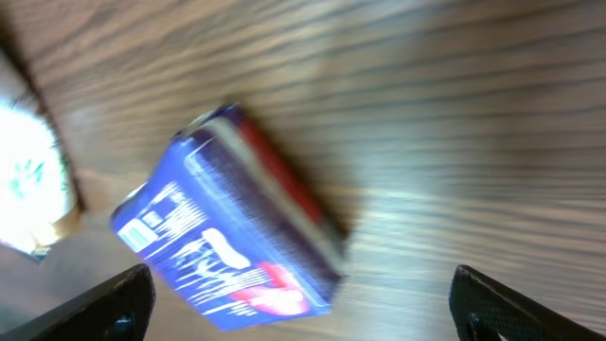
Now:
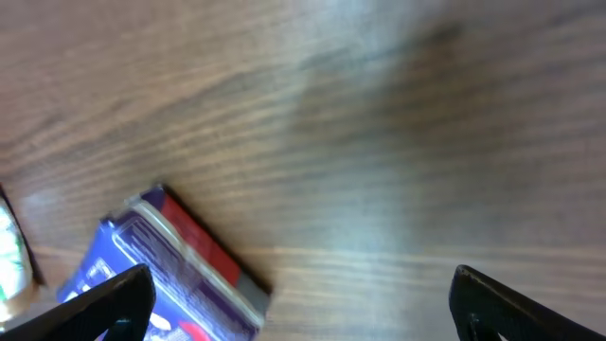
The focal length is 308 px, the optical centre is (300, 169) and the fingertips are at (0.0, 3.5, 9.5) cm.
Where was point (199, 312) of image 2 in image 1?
[282, 253]
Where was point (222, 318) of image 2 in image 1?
[307, 262]
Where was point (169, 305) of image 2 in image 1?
[250, 243]
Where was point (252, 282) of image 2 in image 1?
[332, 226]
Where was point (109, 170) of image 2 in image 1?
[169, 84]
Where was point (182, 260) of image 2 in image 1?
[262, 193]
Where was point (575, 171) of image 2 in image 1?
out of view
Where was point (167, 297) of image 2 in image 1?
[247, 234]
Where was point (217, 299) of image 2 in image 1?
[302, 242]
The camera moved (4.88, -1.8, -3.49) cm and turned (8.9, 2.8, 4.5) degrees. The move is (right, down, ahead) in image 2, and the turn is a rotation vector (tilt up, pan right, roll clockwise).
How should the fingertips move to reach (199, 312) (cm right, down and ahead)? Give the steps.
Match in image 1: (282, 253)
Lens distortion: small
With the camera's turn undone = (282, 253) rotated by (-8.9, -2.8, -4.5) degrees = (274, 309)
Disparity in x = 274 − 199 = 75 px
Pixels from centre = 274 − 300 = -26 px
Depth = (focal length × move right − pixels from centre × move ahead) ÷ disparity = (308 × 4.88 − (-26) × (-3.49)) ÷ 75 = (1503.04 − 90.74) ÷ 75 = 1412.3 ÷ 75 = 18.8 cm
Right of the camera = (x − centre x) × depth ÷ focal length = (199 − 300) × 18.8 ÷ 308 = -6.2 cm
Down from the camera = (y − centre y) × depth ÷ focal length = (312 − 169) × 18.8 ÷ 308 = 8.7 cm
From the fingertips = (right, down, depth) − fingertips = (-6.2, 8.7, 18.8) − (0.0, 3.5, 9.5) = (-6.2, 5.2, 9.3) cm
Is that point where the fingertips would close? no
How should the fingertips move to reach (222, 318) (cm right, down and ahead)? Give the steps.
Match in image 1: (307, 262)
Lens distortion: small
With the camera's turn undone = (307, 262) rotated by (-8.9, -2.8, -4.5) degrees = (302, 317)
Disparity in x = 302 − 222 = 80 px
Pixels from centre = 302 − 300 = 2 px
Depth = (focal length × move right − pixels from centre × move ahead) ÷ disparity = (308 × 4.88 − 2 × (-3.49)) ÷ 80 = (1503.04 − (-6.98)) ÷ 80 = 1510.02 ÷ 80 = 18.9 cm
Right of the camera = (x − centre x) × depth ÷ focal length = (222 − 300) × 18.9 ÷ 308 = -4.8 cm
Down from the camera = (y − centre y) × depth ÷ focal length = (318 − 169) × 18.9 ÷ 308 = 9.1 cm
From the fingertips = (right, down, depth) − fingertips = (-4.8, 9.1, 18.9) − (0.0, 3.5, 9.5) = (-4.8, 5.6, 9.4) cm
Is that point where the fingertips would close? no
